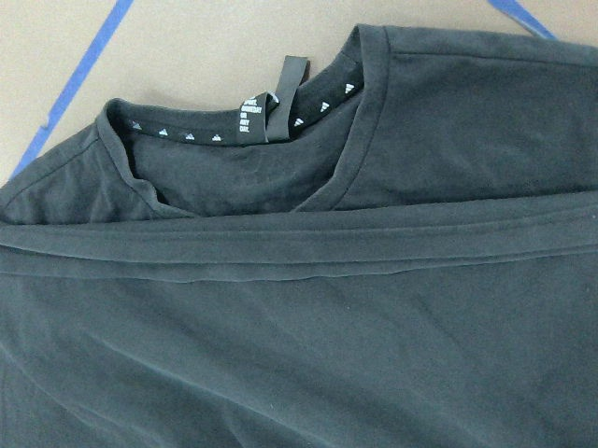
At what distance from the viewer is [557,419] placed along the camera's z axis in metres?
0.26

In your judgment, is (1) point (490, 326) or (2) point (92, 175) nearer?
(1) point (490, 326)

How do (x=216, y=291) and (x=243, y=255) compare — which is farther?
(x=216, y=291)

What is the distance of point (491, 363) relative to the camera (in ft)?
0.86

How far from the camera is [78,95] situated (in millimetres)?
317

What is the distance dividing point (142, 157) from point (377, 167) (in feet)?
0.54

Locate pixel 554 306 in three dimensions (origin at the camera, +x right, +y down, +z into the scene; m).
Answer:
(0.151, 0.050, 0.257)

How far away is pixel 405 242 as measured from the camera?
261 mm

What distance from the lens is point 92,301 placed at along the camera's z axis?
1.064 ft

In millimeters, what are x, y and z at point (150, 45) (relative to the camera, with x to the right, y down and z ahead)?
(-103, -123, 298)

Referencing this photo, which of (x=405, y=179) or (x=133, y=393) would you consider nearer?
(x=405, y=179)

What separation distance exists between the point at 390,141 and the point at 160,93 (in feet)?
0.54

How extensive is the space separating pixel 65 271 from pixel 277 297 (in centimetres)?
16.5

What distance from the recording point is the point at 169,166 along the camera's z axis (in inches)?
11.81

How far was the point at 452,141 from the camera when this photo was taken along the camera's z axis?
259 millimetres

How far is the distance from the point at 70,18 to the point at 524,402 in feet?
1.30

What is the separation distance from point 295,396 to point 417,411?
0.256ft

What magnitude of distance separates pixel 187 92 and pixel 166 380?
0.21m

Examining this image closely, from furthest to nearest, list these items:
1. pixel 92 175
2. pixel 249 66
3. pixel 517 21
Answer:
pixel 92 175
pixel 249 66
pixel 517 21

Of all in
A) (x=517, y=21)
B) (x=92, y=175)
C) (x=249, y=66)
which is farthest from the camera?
(x=92, y=175)

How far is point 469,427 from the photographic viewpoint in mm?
264

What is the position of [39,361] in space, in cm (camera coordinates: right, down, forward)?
(-20.5, 11.0, 33.9)

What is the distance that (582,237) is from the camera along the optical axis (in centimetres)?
24.4
